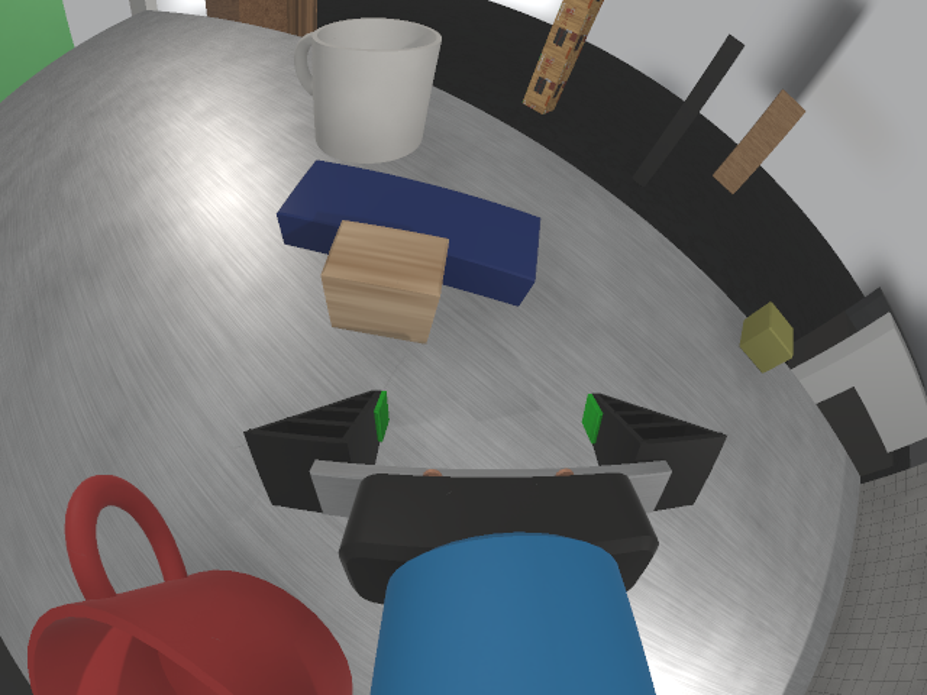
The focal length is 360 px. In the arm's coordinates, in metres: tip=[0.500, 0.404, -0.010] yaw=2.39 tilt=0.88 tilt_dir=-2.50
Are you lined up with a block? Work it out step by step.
Block: at (384, 281)
Where the gripper would land if lowered vertically: (475, 419)
Offset right in the picture ≈ -0.043 m
Offset up in the picture ≈ 0.035 m
Picture right, in the arm's axes = (cos(yaw), sin(yaw)) = (cos(2.39), sin(2.39)) = (-0.731, 0.683)
Picture up, in the arm's axes = (-sin(yaw), cos(yaw)) = (-0.683, -0.731)
Move = offset right × picture right + offset up × picture up = -0.043 × (-0.731, 0.683) + 0.035 × (-0.683, -0.731) = (0.008, -0.055) m
Goal = tip + move = (0.500, 0.404) + (0.008, -0.055) = (0.508, 0.349) m
Distance to move = √(0.008² + (-0.055)²) = 0.056 m
Lined up (within 0.02 m)? 0.056 ≥ 0.02, so no
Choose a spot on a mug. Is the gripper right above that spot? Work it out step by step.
Mug: at (368, 86)
Where the gripper would land if lowered vertically: (475, 419)
Offset right in the picture ≈ -0.073 m
Offset up in the picture ≈ 0.155 m
Picture right, in the arm's axes = (cos(yaw), sin(yaw)) = (cos(2.39), sin(2.39)) = (-0.731, 0.683)
Picture up, in the arm's axes = (-sin(yaw), cos(yaw)) = (-0.683, -0.731)
Move = offset right × picture right + offset up × picture up = -0.073 × (-0.731, 0.683) + 0.155 × (-0.683, -0.731) = (-0.053, -0.163) m
Goal = tip + move = (0.500, 0.404) + (-0.053, -0.163) = (0.447, 0.241) m
Distance to move = √((-0.053)² + (-0.163)²) = 0.171 m
Lined up (within 0.02 m)? 0.171 ≥ 0.02, so no
